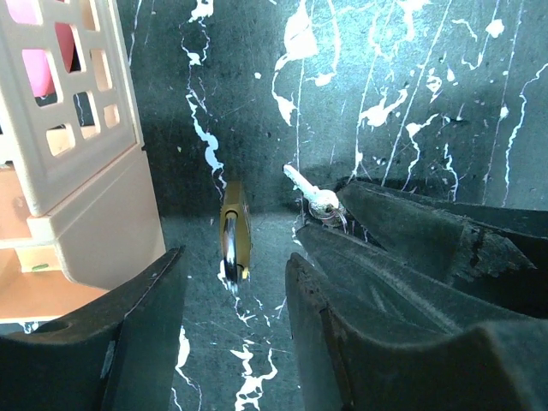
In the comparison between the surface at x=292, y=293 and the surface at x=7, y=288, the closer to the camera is the surface at x=292, y=293.
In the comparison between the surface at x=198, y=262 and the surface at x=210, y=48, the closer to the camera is the surface at x=210, y=48.
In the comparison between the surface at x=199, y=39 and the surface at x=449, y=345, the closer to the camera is the surface at x=449, y=345.
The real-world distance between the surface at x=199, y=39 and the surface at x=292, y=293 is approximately 11 centimetres.
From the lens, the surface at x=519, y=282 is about 14 centimetres away.
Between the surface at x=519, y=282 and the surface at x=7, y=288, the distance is 23 centimetres.
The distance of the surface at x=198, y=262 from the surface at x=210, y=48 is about 11 centimetres.
